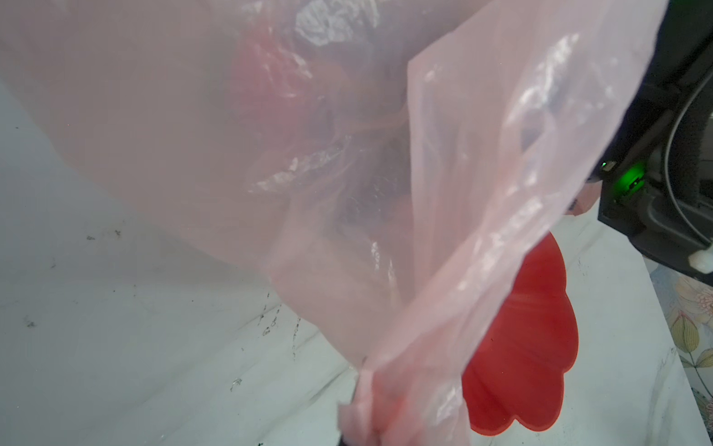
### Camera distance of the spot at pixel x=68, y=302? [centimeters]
19.7

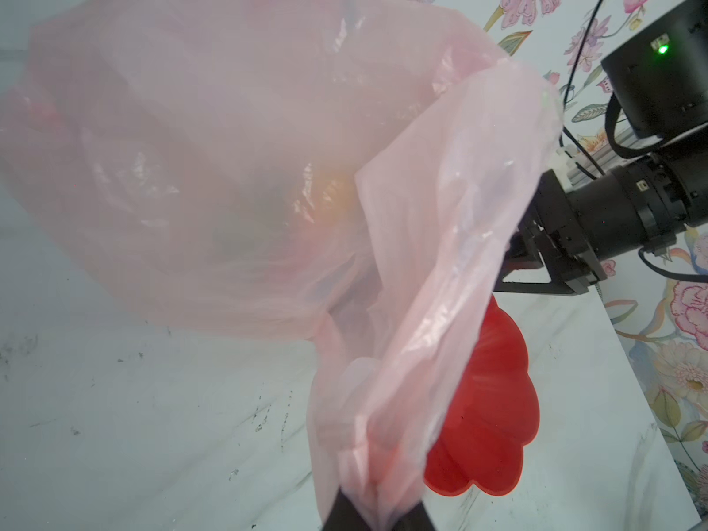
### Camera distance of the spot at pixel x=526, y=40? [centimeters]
53.4

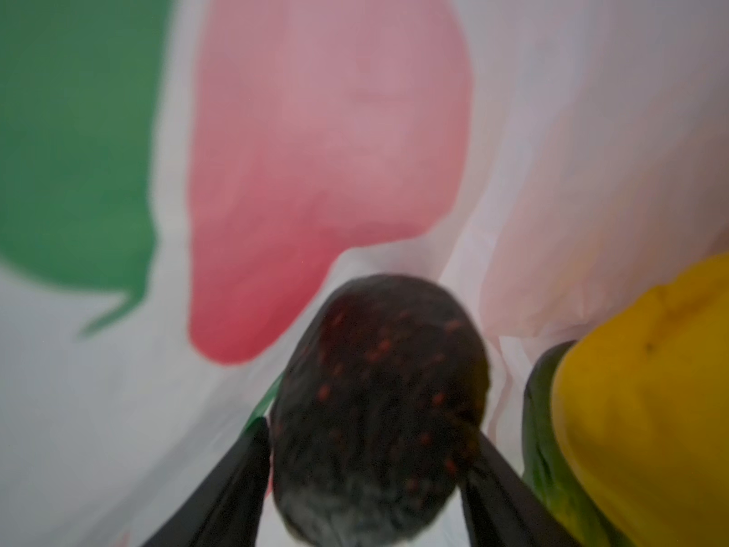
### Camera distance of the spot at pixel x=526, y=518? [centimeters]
6.0

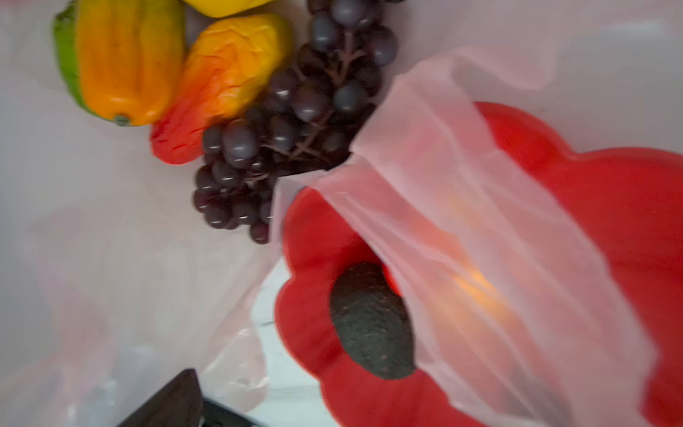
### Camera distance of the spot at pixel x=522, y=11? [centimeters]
14.7

